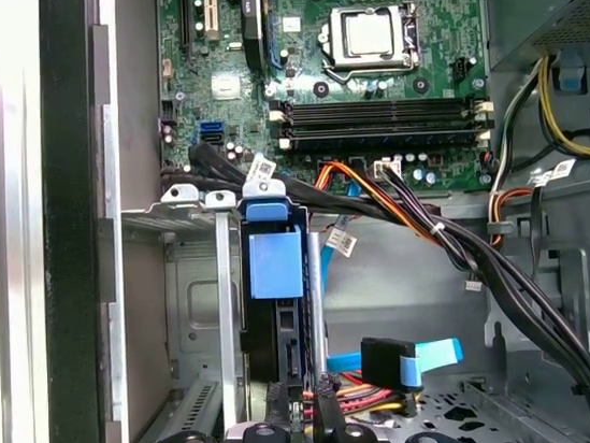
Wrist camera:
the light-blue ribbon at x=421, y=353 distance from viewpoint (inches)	5.1
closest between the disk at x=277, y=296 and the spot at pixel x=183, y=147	disk at x=277, y=296
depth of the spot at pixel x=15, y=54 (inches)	13.1
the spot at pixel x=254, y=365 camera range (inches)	6.8
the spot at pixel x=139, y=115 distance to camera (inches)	10.4
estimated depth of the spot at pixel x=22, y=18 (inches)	13.2
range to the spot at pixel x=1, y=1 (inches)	13.2
